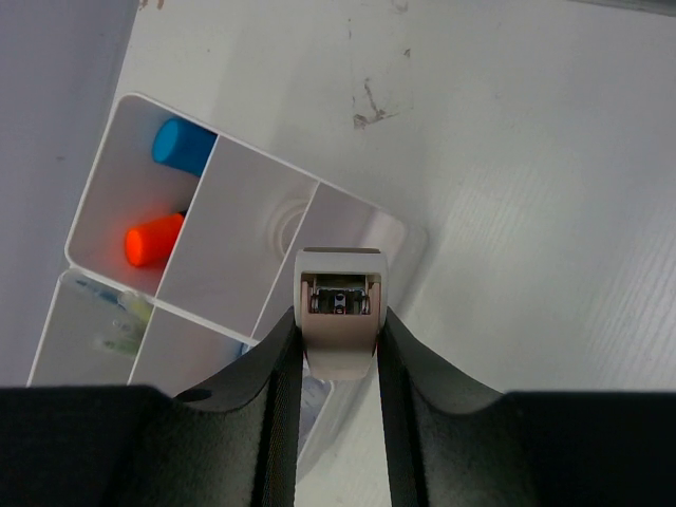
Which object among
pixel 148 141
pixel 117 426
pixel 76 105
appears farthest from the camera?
pixel 76 105

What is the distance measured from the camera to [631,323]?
0.237 meters

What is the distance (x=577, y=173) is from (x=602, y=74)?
0.059m

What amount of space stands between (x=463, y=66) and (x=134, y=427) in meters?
0.292

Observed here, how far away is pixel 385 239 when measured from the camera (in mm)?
289

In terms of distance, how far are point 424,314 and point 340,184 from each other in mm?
110

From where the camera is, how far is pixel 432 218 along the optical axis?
0.279 meters

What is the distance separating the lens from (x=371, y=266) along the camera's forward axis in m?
0.126

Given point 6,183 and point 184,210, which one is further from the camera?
point 6,183

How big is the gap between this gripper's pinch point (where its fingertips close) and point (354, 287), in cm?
2.4

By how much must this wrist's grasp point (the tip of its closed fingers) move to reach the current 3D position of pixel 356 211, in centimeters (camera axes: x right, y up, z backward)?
(0.7, 4.6, -9.3)

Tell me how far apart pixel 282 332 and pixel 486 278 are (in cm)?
18.3

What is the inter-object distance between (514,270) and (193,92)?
29.7 cm

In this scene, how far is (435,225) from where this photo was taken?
27.8 cm

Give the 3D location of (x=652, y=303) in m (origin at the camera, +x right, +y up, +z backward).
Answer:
(0.174, -0.025, -0.233)

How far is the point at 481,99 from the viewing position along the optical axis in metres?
0.266

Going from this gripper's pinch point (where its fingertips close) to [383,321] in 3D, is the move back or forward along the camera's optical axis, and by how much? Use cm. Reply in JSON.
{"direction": "back", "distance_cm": 2.2}

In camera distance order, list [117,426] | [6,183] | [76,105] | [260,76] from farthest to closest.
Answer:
[76,105], [6,183], [260,76], [117,426]

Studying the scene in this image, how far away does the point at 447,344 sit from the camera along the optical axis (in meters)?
0.277

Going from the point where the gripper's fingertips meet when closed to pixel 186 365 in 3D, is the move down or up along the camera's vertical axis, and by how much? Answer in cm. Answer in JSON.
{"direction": "down", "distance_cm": 5.2}

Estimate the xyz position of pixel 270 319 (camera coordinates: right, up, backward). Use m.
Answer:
(-0.041, -0.033, -0.228)

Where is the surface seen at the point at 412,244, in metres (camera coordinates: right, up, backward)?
(0.045, 0.011, -0.281)

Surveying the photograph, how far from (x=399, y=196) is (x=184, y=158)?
0.460ft

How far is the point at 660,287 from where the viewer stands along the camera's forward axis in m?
0.231

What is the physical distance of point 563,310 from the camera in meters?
0.250

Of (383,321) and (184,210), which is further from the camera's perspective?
(184,210)

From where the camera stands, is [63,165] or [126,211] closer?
[126,211]
